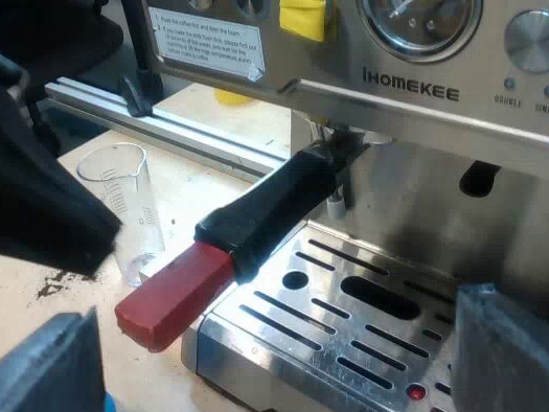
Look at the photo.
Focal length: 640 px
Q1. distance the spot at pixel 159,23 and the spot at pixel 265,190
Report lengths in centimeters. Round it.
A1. 10 centimeters.

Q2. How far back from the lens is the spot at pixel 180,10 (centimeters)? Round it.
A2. 30 centimeters.

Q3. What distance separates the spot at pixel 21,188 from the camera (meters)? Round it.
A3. 0.23 meters.

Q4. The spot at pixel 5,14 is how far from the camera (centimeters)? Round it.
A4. 151 centimeters.

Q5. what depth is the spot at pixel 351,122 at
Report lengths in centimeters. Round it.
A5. 27 centimeters.

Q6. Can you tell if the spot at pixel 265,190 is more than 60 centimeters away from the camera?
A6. No.

